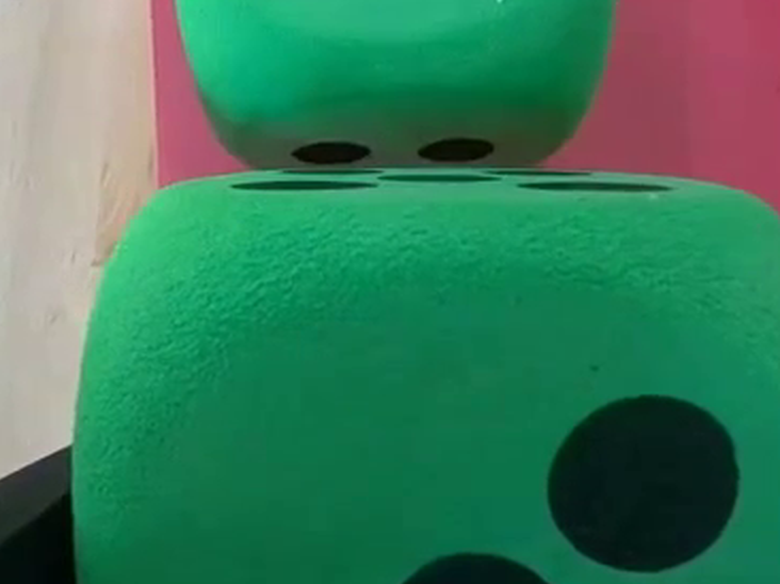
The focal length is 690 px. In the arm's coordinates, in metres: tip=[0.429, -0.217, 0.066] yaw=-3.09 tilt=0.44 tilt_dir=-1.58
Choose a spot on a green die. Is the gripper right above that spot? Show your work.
Green die: pixel (465, 429)
Spot straight below the gripper: (438, 427)
Error right in the image ≈ -0.003 m
Error up in the image ≈ 0.003 m
Image right, in the arm's axes = (cos(yaw), sin(yaw)) = (cos(-3.09), sin(-3.09)) = (-0.999, -0.052)
Image up, in the arm's axes = (-sin(yaw), cos(yaw)) = (0.052, -0.999)
Move = error right × image right + error up × image up = -0.003 × (-0.999, -0.052) + 0.003 × (0.052, -0.999) = (0.003, -0.003) m
Target = tip + move = (0.429, -0.217) + (0.003, -0.003) = (0.432, -0.220) m
Distance to move = √(0.003² + (-0.003)²) = 0.004 m
Lined up (within 0.02 m)? 0.004 < 0.02, so yes
